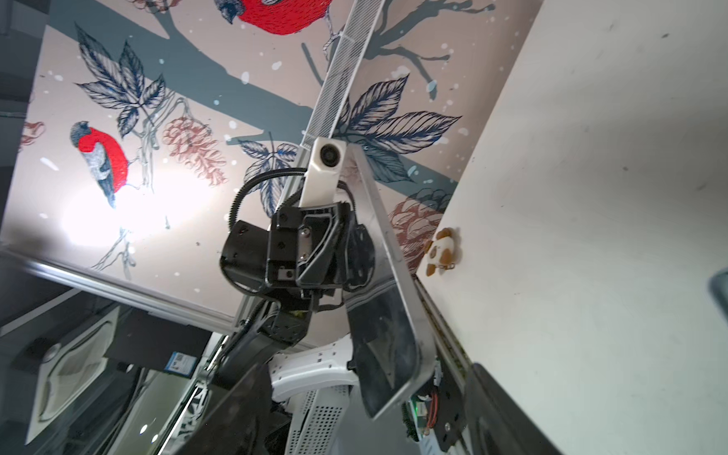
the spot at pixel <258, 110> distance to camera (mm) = 646
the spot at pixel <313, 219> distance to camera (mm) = 243
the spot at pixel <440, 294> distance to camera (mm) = 563
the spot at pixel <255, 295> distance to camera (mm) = 346
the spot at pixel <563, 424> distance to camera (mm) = 274
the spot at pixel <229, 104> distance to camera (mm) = 638
